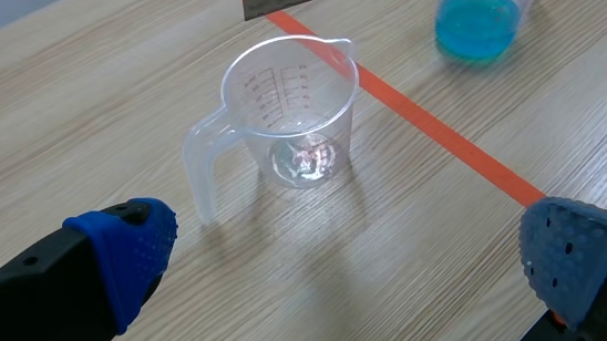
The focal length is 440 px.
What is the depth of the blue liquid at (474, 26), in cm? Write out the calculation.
Physical span ≈ 7.1 cm
Opposite edges: (435, 26), (517, 26)
Span in the image = 517 - 435 = 82 px
Depth = focal length * physical span / span in the image = 440 * 7.1 / 82 = 38.1 cm
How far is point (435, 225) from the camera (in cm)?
32.5
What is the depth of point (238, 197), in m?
0.35
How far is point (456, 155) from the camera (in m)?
0.35
